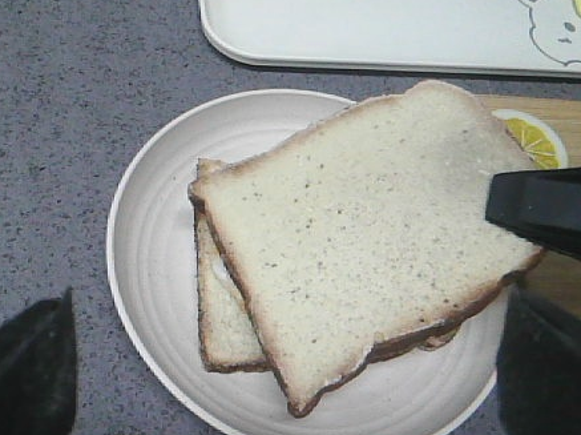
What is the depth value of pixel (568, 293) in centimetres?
34.3
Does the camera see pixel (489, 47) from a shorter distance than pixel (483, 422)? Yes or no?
no
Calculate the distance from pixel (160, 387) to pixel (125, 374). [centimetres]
1.6
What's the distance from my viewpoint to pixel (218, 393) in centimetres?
28.4
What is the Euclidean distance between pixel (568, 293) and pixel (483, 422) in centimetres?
8.4
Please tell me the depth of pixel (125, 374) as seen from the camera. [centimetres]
28.8
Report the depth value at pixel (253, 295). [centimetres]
27.5
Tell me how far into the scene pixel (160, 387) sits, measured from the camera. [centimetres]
28.8
